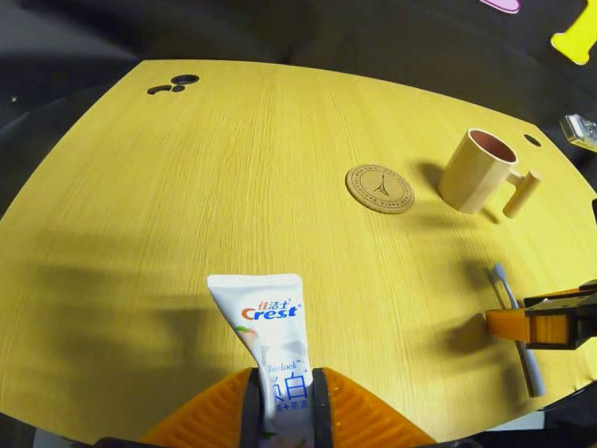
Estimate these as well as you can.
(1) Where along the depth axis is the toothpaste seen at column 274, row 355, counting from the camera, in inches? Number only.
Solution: 4.9
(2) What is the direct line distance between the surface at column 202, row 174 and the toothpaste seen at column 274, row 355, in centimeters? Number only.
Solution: 29.5
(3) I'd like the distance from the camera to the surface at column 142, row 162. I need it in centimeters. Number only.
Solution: 36.6
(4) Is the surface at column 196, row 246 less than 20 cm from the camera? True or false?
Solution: False
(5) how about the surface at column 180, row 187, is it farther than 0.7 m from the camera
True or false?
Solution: False
